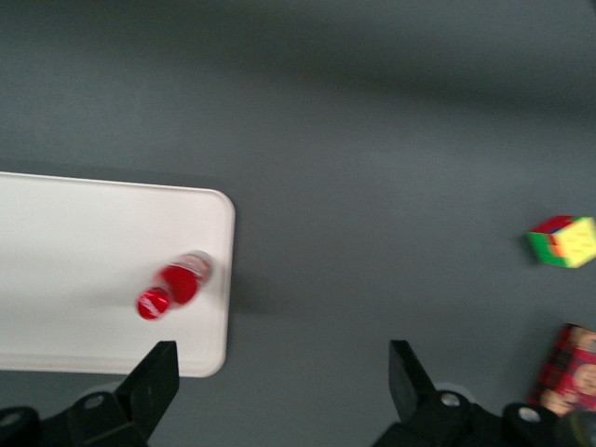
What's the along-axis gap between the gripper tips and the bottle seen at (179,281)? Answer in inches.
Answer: 9 inches
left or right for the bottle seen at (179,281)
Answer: left
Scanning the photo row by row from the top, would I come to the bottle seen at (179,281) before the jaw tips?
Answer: yes
